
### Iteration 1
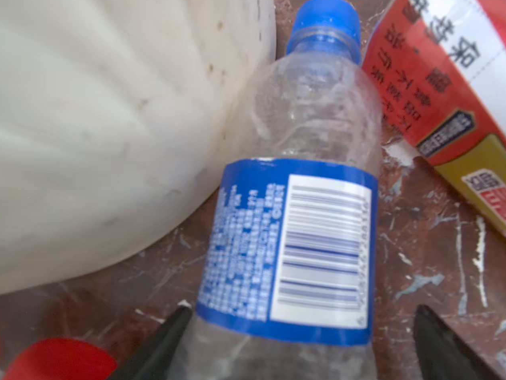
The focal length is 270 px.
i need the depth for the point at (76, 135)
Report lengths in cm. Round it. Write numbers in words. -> Six centimetres
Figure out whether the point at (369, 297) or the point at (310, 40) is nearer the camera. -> The point at (369, 297)
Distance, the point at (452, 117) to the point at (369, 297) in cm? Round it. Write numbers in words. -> Six centimetres

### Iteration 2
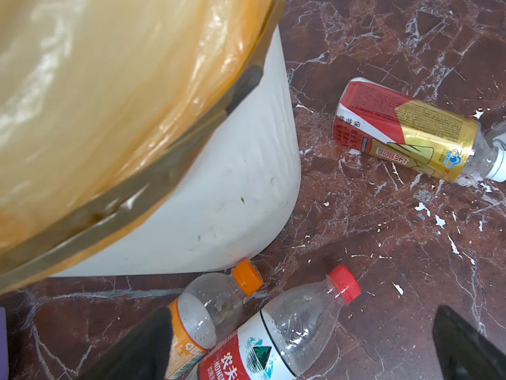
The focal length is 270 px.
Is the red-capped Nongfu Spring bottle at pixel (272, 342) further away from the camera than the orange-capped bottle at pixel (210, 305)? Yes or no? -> No
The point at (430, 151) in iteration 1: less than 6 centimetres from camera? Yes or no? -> No
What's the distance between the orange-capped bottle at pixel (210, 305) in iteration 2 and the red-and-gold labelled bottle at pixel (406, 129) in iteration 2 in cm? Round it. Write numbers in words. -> Twenty-five centimetres
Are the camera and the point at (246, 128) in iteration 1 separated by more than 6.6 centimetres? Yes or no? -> Yes
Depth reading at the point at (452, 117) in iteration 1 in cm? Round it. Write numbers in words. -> Seven centimetres
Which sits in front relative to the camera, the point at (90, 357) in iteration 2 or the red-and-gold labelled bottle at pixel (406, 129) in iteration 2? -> The red-and-gold labelled bottle at pixel (406, 129) in iteration 2
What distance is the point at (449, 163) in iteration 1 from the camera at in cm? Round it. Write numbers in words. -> Nine centimetres
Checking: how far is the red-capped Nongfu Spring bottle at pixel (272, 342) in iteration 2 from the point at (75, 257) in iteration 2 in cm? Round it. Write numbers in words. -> Nineteen centimetres
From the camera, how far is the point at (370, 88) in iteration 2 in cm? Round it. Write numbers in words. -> Twenty-seven centimetres
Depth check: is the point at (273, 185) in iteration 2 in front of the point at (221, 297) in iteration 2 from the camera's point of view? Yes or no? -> Yes
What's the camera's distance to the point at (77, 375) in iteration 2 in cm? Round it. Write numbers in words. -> Thirty-five centimetres
